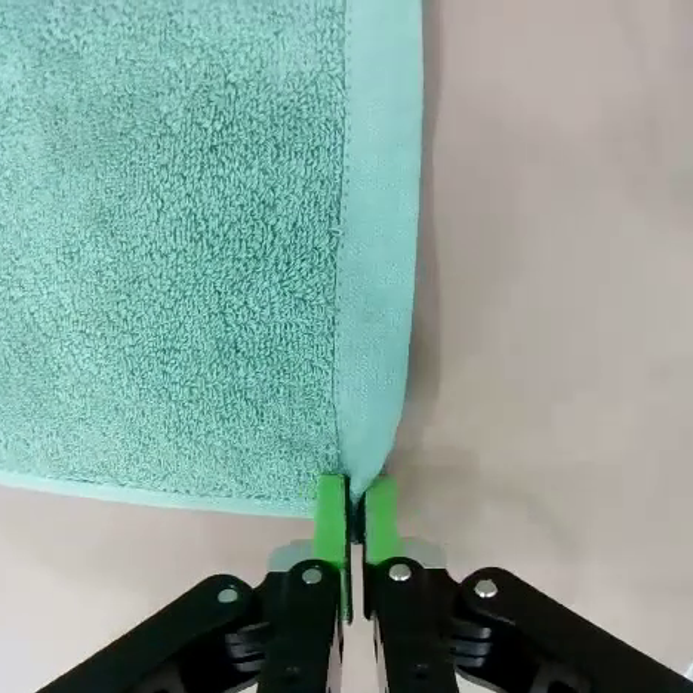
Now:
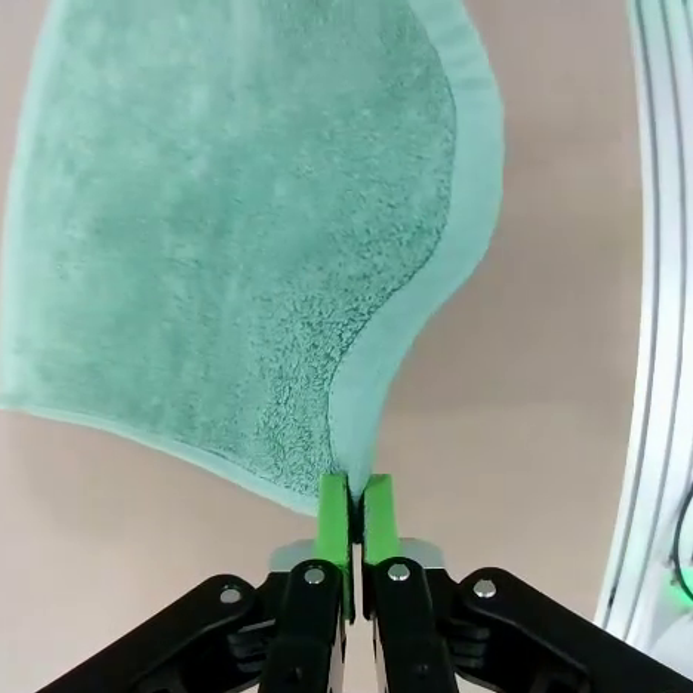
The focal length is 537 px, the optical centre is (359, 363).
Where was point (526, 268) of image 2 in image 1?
[666, 186]
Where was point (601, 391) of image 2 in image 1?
out of view
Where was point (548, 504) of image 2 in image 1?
[636, 597]
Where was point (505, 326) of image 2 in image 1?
[619, 297]
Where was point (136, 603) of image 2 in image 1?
[19, 668]
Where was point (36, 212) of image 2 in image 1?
out of view
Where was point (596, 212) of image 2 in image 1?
out of view
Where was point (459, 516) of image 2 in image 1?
hidden
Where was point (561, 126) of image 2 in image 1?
out of view
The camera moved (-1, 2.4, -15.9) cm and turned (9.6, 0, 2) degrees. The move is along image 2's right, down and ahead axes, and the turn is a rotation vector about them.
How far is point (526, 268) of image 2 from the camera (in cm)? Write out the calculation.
Same point in image 1: (666, 186)
Lens distortion: too large to triangulate
Depth ≈ 29.5 cm
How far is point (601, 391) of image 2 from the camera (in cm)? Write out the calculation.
Same point in image 1: out of view, so can't triangulate
Depth ≈ 30.1 cm
